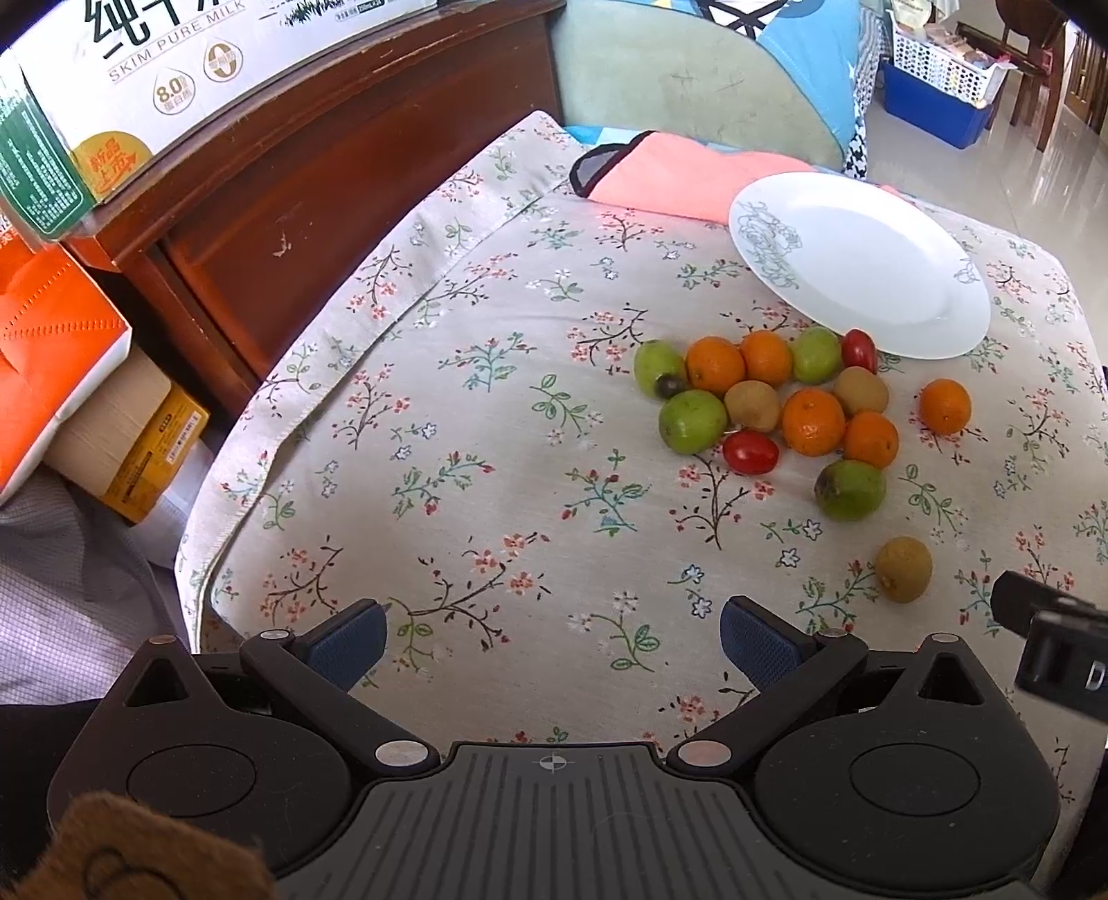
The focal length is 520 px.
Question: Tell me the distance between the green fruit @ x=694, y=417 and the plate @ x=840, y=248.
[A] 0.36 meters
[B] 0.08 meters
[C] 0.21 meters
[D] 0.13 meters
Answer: [C]

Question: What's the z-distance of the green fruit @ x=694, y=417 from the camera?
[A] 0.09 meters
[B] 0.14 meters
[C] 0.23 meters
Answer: [C]

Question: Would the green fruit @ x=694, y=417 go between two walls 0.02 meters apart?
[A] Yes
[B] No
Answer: [B]

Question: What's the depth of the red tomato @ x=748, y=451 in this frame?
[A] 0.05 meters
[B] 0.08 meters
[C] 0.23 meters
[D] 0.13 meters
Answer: [C]

